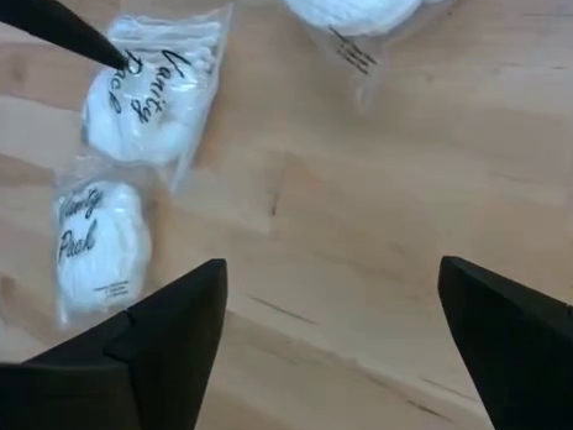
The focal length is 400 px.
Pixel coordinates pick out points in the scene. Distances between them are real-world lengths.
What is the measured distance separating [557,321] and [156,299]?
7.6cm

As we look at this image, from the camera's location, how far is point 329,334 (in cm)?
19.4

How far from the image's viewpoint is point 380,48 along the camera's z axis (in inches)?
7.09

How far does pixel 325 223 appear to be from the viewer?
194 millimetres

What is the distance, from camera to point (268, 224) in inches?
8.19

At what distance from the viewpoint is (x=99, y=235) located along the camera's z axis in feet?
0.744

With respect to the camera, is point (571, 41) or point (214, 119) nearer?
point (571, 41)

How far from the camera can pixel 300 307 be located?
20.0cm

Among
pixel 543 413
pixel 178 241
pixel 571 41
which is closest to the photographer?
pixel 543 413

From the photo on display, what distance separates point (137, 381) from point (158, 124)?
0.168m

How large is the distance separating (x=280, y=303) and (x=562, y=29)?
0.554 feet

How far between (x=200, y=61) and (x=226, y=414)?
189 millimetres

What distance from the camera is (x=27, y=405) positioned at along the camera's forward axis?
0.132 ft

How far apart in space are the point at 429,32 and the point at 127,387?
174 millimetres

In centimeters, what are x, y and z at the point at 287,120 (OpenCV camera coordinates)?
(0.0, -4.7, 20.2)

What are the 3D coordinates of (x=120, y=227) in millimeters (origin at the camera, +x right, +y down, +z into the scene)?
(-91, 7, 225)

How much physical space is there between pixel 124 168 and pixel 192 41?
0.092 m

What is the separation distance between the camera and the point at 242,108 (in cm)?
21.4

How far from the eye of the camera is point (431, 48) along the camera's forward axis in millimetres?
170

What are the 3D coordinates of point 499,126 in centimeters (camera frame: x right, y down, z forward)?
(8.6, -3.6, 15.8)

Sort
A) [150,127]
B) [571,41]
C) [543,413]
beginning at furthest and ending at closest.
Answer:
[150,127] > [571,41] > [543,413]

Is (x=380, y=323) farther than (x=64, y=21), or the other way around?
(x=380, y=323)

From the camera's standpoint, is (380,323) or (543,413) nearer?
(543,413)
